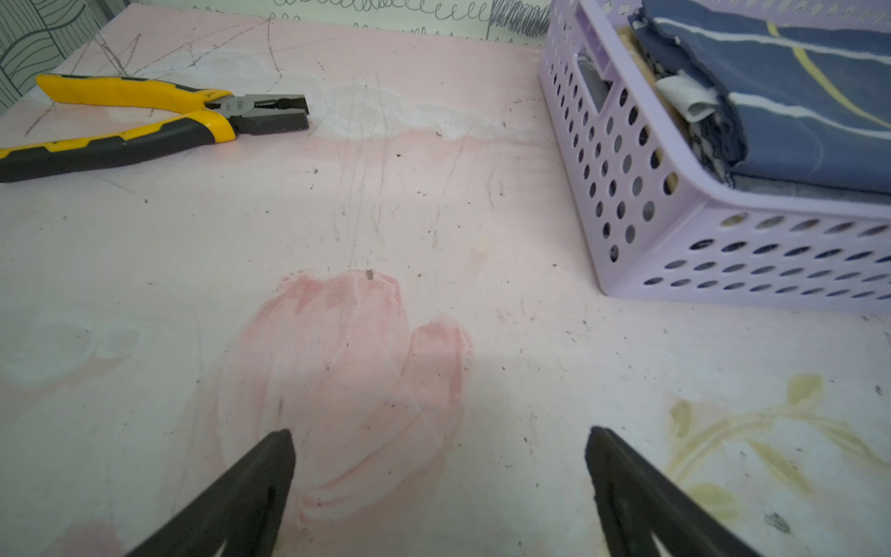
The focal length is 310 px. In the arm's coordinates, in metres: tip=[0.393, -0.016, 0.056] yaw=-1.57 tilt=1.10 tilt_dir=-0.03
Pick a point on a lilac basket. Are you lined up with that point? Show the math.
Lilac basket: at (685, 238)
Going straight down, the gripper lands at: (434, 465)
Offset right in the picture ≈ 0.100 m
Offset up in the picture ≈ 0.070 m
Picture right, in the arm's axes = (cos(yaw), sin(yaw)) = (cos(-1.57), sin(-1.57)) = (0.001, -1.000)
Picture up, in the arm's axes = (-sin(yaw), cos(yaw)) = (1.000, 0.001)
Move = offset right × picture right + offset up × picture up = 0.100 × (0.001, -1.000) + 0.070 × (1.000, 0.001) = (0.070, -0.100) m
New position = tip + move = (0.393, -0.016) + (0.070, -0.100) = (0.463, -0.116) m
Distance to move = √(0.070² + (-0.100)²) = 0.122 m
Lined up (within 0.02 m)? 0.122 ≥ 0.02, so no
